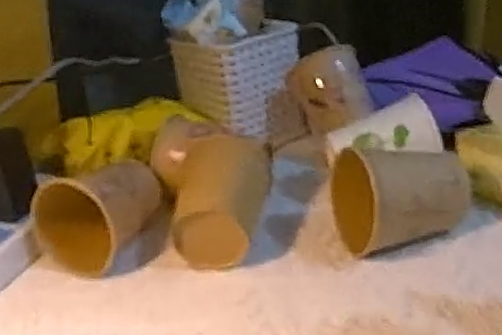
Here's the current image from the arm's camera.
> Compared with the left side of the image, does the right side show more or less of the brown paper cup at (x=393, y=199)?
more
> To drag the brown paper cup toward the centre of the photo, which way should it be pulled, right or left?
left
